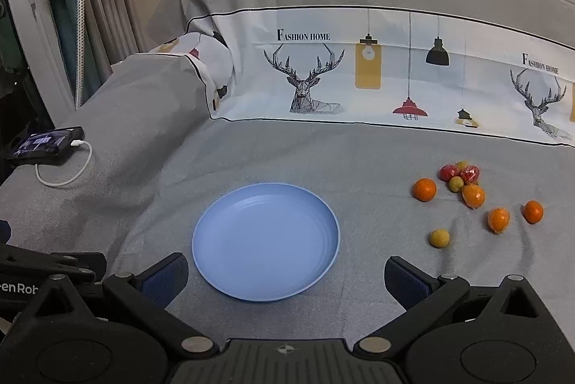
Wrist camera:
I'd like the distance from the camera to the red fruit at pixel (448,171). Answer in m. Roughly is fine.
0.46

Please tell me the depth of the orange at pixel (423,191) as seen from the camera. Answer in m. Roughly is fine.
0.43

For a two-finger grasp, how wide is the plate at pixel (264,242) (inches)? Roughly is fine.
8

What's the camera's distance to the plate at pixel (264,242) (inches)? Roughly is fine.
16

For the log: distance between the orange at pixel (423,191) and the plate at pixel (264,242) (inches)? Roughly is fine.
10

